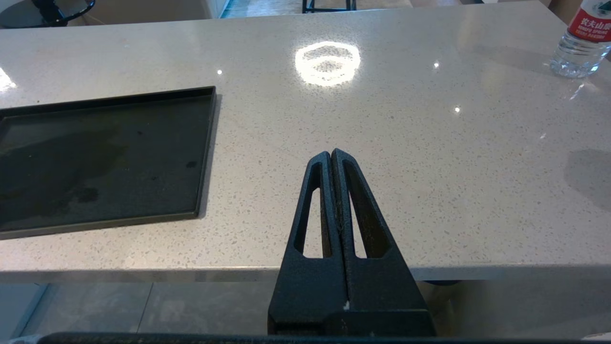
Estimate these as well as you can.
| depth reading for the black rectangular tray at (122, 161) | 16 inches. |
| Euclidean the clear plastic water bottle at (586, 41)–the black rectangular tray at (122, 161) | 27 inches. |
